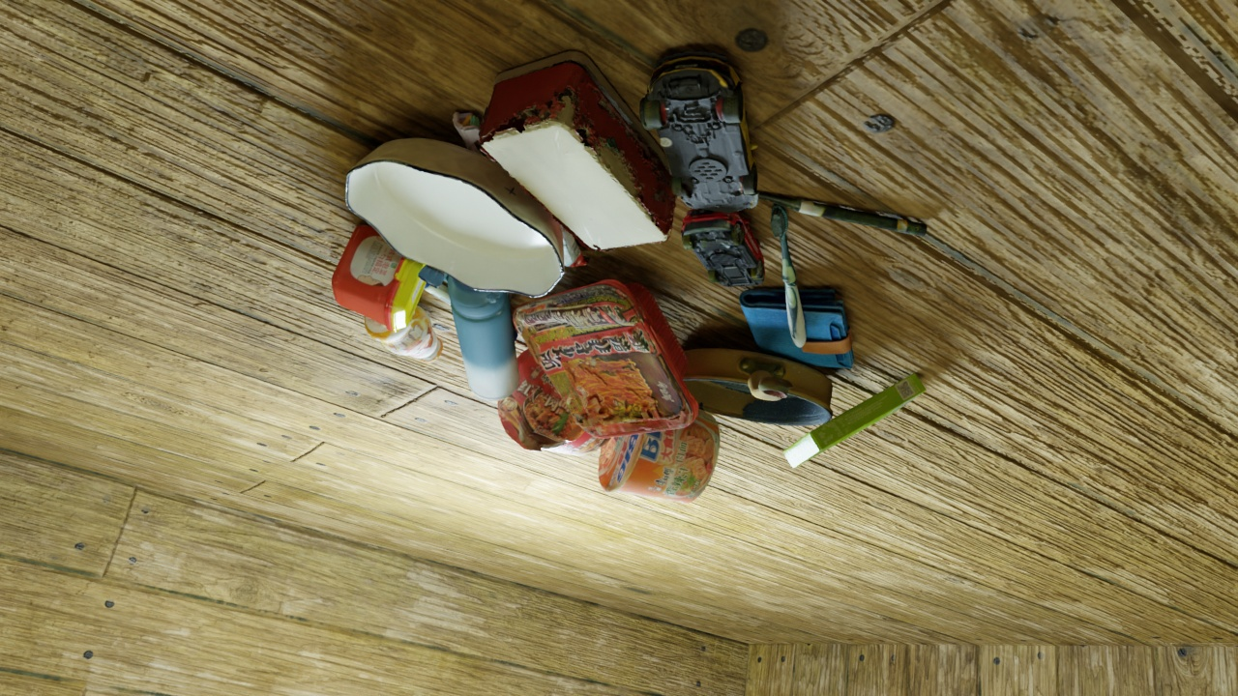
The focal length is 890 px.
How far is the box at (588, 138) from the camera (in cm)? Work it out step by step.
Opposite edges: (500, 74), (671, 229)
Real size across the view ~ 17.8 cm
Apparent size = sqrt((671 - 500)**2 + (229 - 74)**2) = 231 px
Depth = focal length * real size / apparent size = 890 * 17.8 / 231 = 68.6 cm
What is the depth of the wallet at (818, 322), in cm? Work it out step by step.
Opposite edges: (748, 325), (849, 326)
Real size across the view ~ 10.5 cm
Apparent size = sqrt((849 - 748)**2 + (326 - 325)**2) = 101 px
Depth = focal length * real size / apparent size = 890 * 10.5 / 101 = 92.5 cm
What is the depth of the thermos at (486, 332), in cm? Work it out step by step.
Opposite edges: (474, 289), (494, 401)
Real size across the view ~ 12.7 cm
Apparent size = sqrt((494 - 474)**2 + (401 - 289)**2) = 114 px
Depth = focal length * real size / apparent size = 890 * 12.7 / 114 = 99.1 cm
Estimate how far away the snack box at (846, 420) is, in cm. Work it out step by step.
Opposite edges: (785, 459), (922, 382)
Real size across the view ~ 18.0 cm
Apparent size = sqrt((922 - 785)**2 + (459 - 382)**2) = 157 px
Depth = focal length * real size / apparent size = 890 * 18.0 / 157 = 102.0 cm
